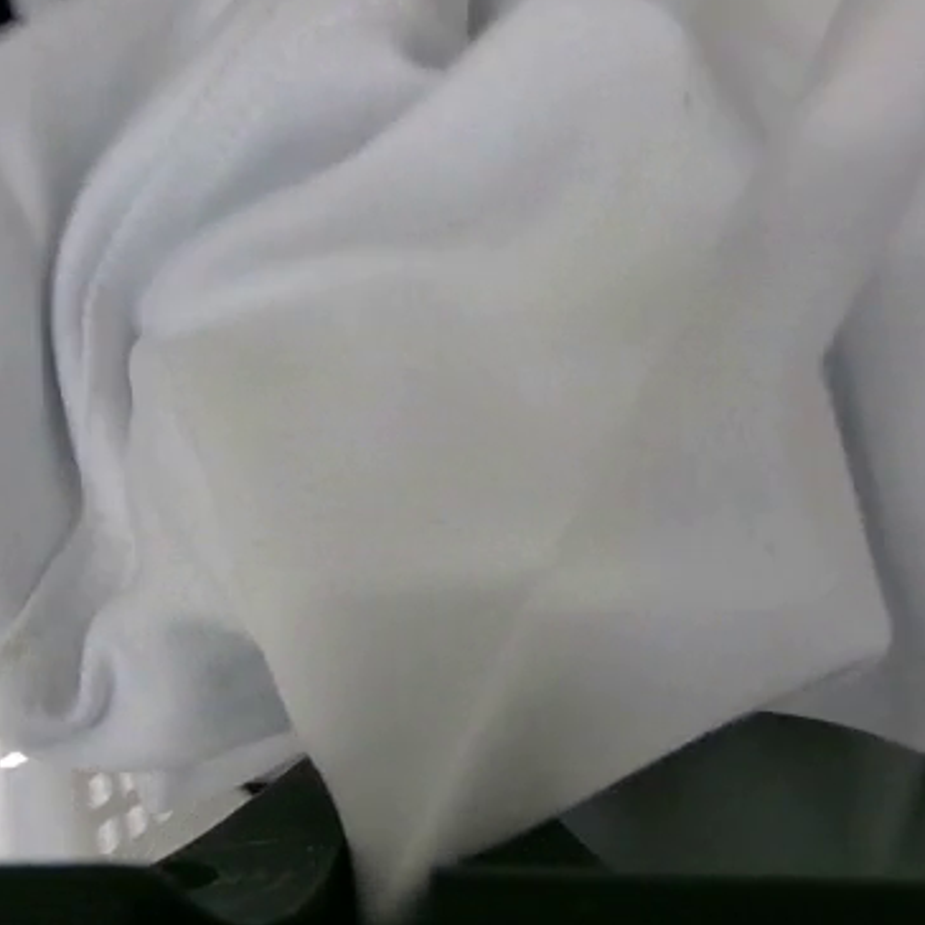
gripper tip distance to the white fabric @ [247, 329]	58 mm
